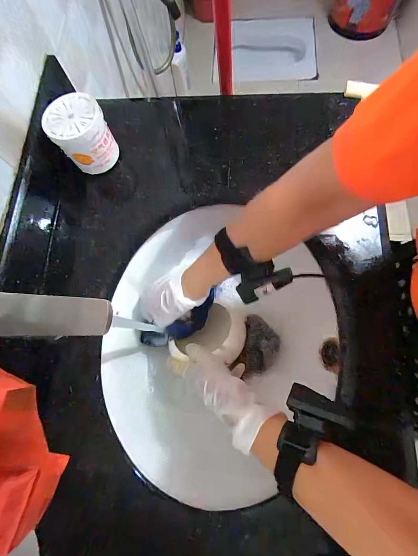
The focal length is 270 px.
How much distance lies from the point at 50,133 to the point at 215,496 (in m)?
0.513

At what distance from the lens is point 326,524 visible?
0.216 meters

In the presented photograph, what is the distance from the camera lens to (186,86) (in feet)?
3.971

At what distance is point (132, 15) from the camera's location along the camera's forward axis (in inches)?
24.60

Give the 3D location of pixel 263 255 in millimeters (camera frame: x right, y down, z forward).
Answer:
(61, -26, 301)

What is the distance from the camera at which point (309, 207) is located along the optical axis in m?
0.257

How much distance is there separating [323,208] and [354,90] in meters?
0.306

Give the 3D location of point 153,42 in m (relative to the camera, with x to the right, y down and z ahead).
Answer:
(-0.234, -0.995, 1.119)

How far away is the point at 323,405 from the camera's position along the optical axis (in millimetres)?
289

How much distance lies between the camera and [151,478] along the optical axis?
32.9 cm

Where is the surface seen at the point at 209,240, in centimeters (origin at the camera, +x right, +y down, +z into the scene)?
(0.1, -6.8, 48.4)

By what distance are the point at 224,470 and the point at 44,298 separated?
1.080 feet

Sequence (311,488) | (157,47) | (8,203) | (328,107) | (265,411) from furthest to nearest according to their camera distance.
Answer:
1. (157,47)
2. (328,107)
3. (8,203)
4. (265,411)
5. (311,488)

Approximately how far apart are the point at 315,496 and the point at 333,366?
0.536ft

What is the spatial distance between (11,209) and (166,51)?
122.7cm

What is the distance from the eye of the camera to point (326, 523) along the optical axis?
21.6 cm

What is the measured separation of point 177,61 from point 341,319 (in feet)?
4.063

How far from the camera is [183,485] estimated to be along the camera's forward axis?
1.098ft

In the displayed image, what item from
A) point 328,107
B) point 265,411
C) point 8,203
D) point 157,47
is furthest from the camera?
point 157,47

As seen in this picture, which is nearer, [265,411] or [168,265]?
[265,411]

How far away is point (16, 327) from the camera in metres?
0.237
